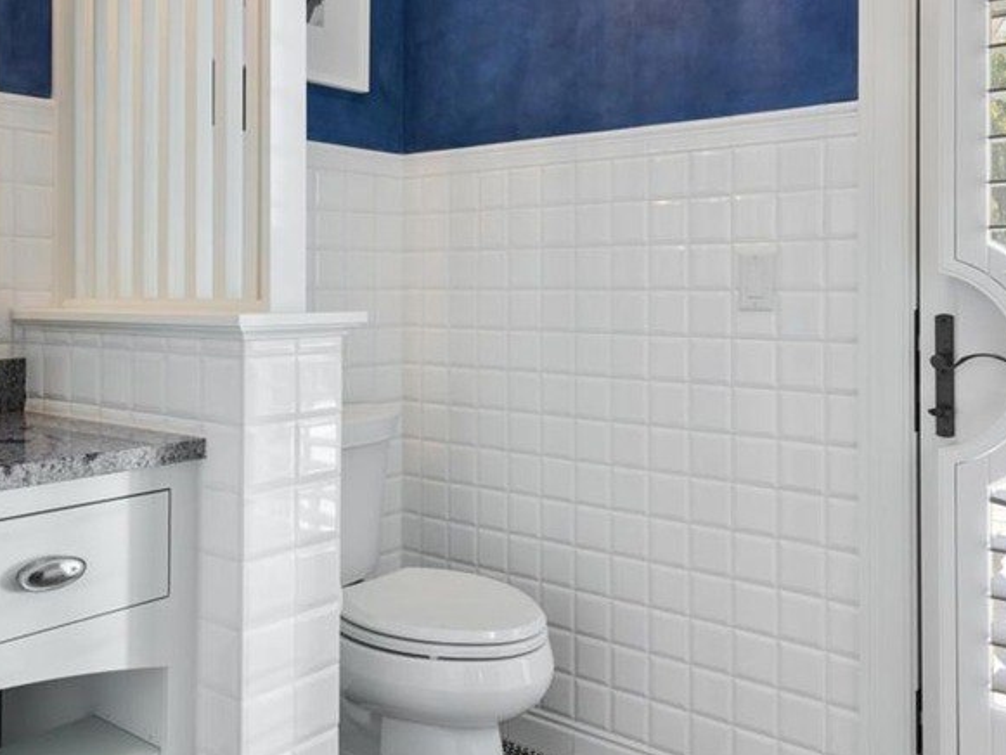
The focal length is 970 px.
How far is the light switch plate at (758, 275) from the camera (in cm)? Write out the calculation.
Endpoints: (755, 246), (755, 312)
Actual size ≈ 13.4 cm
Size in the image = 312 - 246 = 66 px
Depth = focal length · actual size / size in the image = 970 · 13.4 / 66 = 196.9 cm
